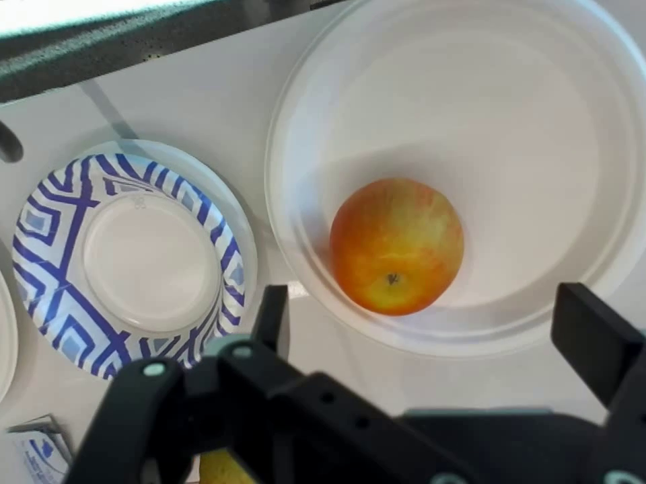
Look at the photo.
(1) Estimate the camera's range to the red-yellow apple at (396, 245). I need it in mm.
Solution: Approximately 250 mm.
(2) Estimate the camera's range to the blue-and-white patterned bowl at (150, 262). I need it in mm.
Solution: Approximately 340 mm.
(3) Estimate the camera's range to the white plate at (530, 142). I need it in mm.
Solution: Approximately 284 mm.
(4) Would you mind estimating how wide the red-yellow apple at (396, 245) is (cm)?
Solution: Approximately 7.3 cm.
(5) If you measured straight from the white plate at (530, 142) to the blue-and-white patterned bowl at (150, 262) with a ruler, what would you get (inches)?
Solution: Approximately 10.1 in.
